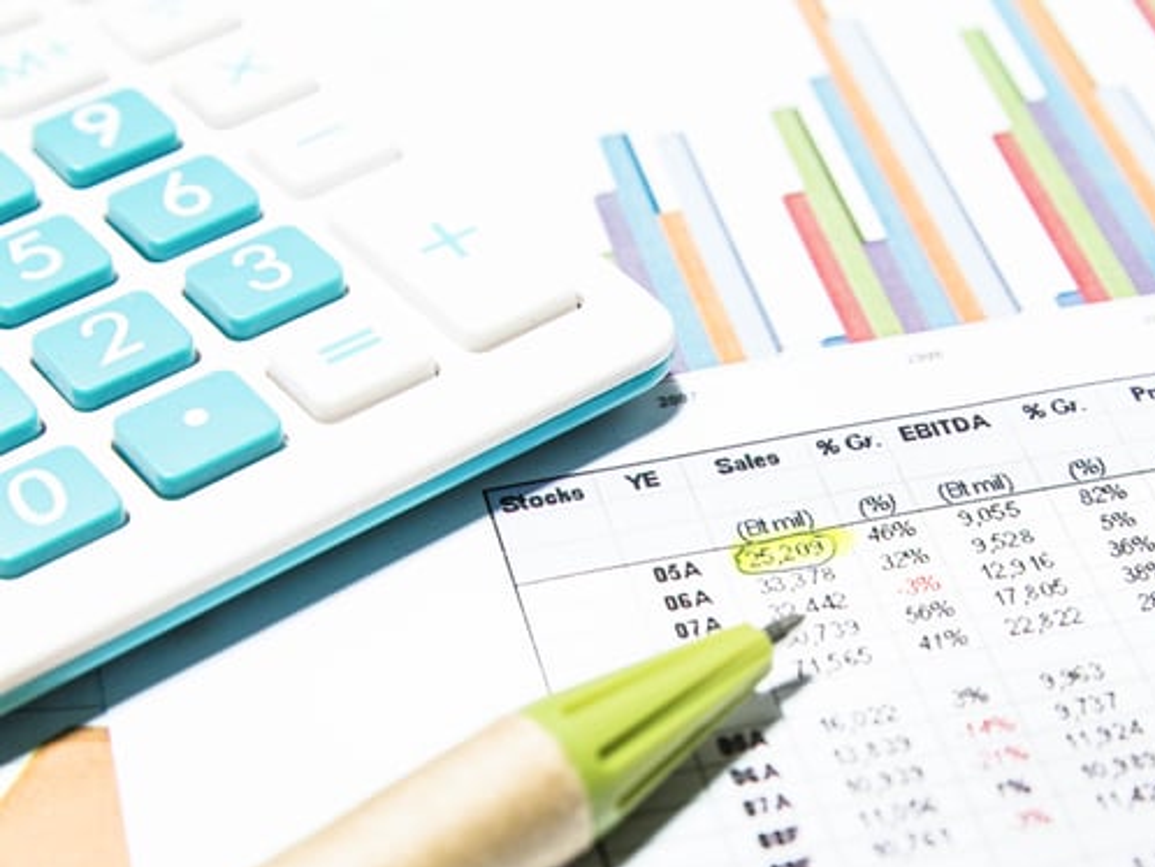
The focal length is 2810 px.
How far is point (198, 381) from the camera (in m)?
0.27
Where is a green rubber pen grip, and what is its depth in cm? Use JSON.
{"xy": [650, 715], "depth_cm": 24.3}
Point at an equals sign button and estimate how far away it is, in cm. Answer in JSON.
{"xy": [351, 372], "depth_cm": 27.2}
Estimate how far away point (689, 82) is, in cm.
33.7
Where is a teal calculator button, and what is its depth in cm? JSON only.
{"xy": [198, 434], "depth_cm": 26.6}
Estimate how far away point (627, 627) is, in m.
0.27
